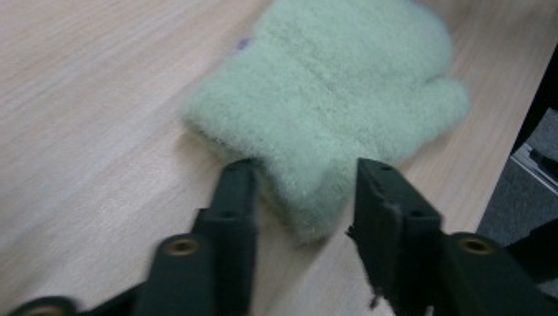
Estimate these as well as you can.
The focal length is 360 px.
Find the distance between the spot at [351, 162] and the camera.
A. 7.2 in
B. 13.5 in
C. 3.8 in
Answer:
C
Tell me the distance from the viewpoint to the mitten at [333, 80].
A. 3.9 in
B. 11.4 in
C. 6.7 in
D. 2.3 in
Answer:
A
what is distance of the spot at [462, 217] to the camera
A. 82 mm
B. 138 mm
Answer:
B
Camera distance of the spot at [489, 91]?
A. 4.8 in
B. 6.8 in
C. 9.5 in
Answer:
B
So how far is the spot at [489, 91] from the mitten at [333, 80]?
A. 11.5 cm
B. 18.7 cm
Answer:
A
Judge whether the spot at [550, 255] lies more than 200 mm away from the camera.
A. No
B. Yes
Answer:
B
